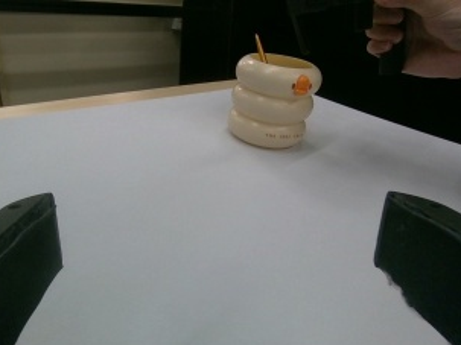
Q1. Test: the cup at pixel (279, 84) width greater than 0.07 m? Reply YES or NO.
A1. YES

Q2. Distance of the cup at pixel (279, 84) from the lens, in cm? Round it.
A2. 36

